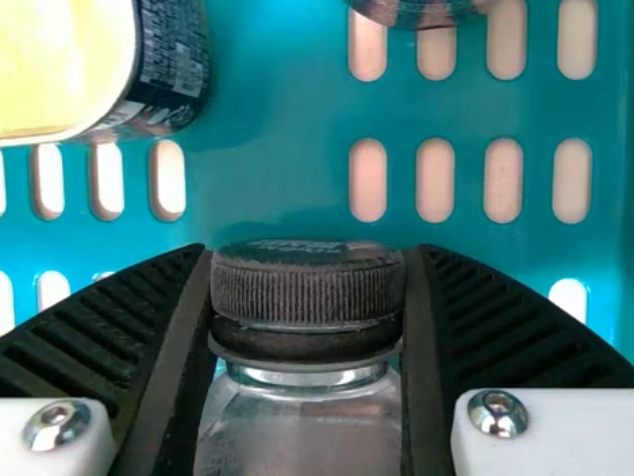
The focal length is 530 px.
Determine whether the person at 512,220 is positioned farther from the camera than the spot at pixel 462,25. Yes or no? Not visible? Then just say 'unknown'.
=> unknown
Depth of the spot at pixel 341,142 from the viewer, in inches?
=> 5.5 inches.
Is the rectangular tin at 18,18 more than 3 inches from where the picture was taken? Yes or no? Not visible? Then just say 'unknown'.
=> Yes.
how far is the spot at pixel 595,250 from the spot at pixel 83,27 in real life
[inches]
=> 5.1 inches.
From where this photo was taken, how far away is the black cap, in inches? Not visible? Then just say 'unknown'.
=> 3.9 inches.
